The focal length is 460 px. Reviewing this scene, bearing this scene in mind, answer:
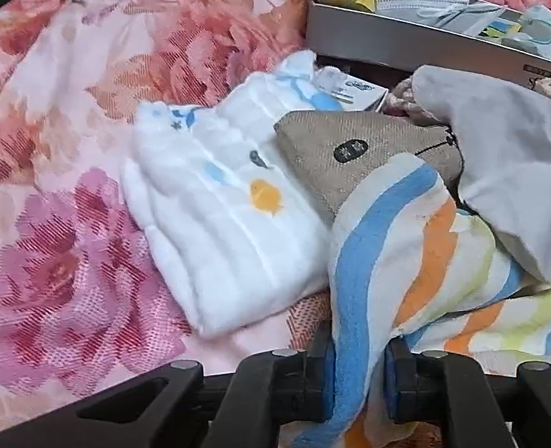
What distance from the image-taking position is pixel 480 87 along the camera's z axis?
0.20 metres

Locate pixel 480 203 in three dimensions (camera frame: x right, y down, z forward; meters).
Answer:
(0.082, -0.009, 0.174)

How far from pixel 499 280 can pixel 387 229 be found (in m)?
0.05

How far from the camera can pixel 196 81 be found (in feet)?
0.85

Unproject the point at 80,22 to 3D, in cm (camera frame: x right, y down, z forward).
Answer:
(-11.7, -11.3, 23.3)

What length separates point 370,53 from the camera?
0.983 ft

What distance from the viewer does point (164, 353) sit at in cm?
18.1

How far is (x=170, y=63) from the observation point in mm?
251

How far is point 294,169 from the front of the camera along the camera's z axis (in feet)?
0.61

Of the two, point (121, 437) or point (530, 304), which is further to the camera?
point (530, 304)

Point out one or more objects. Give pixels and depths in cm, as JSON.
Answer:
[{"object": "grey cloth", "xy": [516, 162], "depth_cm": 18.9}, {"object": "blue-and-orange striped towel", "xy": [405, 255], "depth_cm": 14.6}]

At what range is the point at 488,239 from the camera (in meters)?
0.16

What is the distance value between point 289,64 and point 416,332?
15.6cm

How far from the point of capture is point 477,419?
0.227 ft

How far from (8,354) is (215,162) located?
0.370 ft

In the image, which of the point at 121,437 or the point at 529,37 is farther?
the point at 529,37

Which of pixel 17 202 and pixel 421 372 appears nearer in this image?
pixel 421 372

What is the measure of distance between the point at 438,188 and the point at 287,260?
6.1 cm
